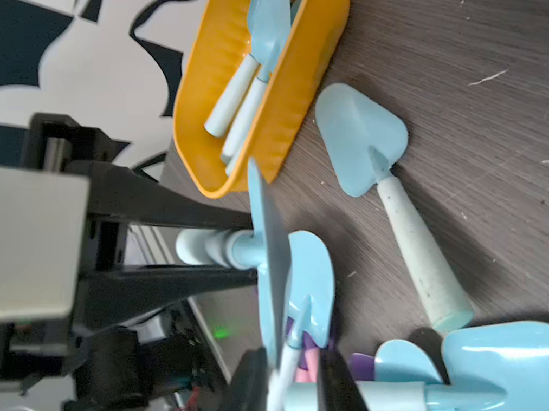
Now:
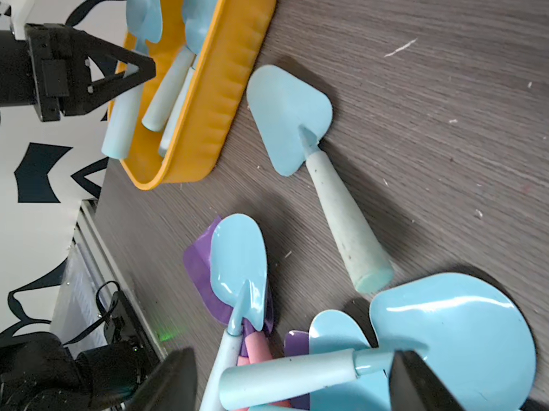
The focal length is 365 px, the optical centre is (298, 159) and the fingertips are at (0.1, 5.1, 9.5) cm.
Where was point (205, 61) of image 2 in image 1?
[276, 76]
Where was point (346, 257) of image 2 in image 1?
[423, 293]
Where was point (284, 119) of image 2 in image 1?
[353, 139]
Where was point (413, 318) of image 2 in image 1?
[489, 360]
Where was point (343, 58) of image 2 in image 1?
[421, 82]
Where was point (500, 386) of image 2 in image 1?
out of view
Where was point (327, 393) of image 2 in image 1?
out of view
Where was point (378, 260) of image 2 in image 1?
[458, 301]
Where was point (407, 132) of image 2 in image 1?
[492, 167]
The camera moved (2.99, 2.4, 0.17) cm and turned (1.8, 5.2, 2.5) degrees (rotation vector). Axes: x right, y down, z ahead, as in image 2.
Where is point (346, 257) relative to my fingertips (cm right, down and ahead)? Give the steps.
In image 1: (423, 293)
Lens distortion: small
With the camera's turn undone = (423, 293) rotated by (-1.8, -5.2, -2.5) degrees = (394, 298)
Disparity in x = 394 − 346 = 48 px
Pixels from centre = 394 − 298 = 96 px
Depth = (focal length × move right − pixels from centre × move ahead) ÷ disparity = (365 × 2.99 − 96 × 0.17) ÷ 48 = (1091.35 − 16.32) ÷ 48 = 1075.03 ÷ 48 = 22.4 cm
Right of the camera ≈ 2.9 cm
Down from the camera ≈ 5.6 cm
From the fingertips = (right, down, depth) − fingertips = (2.9, 5.6, 22.4) − (0.1, 5.1, 9.5) = (2.8, 0.5, 12.9) cm
Between the fingers? no
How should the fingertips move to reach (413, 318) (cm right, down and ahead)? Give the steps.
In image 1: (489, 360)
Lens distortion: small
With the camera's turn undone = (489, 360) rotated by (-1.8, -5.2, -2.5) degrees = (460, 358)
Disparity in x = 460 − 413 = 47 px
Pixels from centre = 460 − 298 = 162 px
Depth = (focal length × move right − pixels from centre × move ahead) ÷ disparity = (365 × 2.99 − 162 × 0.17) ÷ 47 = (1091.35 − 27.54) ÷ 47 = 1063.81 ÷ 47 = 22.6 cm
Right of the camera ≈ 7.1 cm
Down from the camera ≈ 9.2 cm
From the fingertips = (right, down, depth) − fingertips = (7.1, 9.2, 22.6) − (0.1, 5.1, 9.5) = (7.0, 4.1, 13.1) cm
Between the fingers? no
